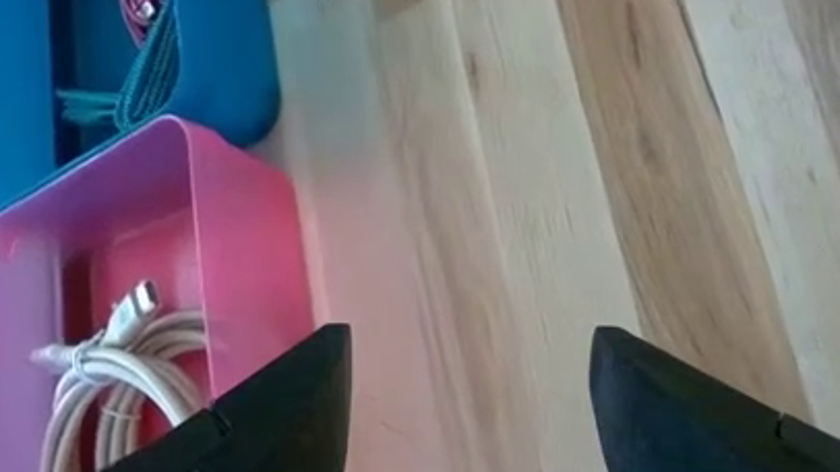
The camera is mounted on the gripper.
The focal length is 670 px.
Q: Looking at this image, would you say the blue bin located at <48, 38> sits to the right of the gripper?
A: no
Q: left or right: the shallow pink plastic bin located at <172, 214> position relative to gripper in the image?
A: left
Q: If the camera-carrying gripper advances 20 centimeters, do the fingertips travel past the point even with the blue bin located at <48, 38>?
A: no
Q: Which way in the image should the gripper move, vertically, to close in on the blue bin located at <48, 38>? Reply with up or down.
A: up
